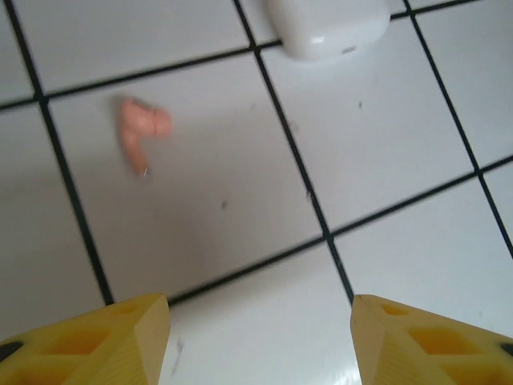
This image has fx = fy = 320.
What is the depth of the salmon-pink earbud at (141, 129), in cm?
14.1
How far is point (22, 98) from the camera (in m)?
0.132
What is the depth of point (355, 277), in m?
0.153
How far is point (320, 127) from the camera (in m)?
0.160
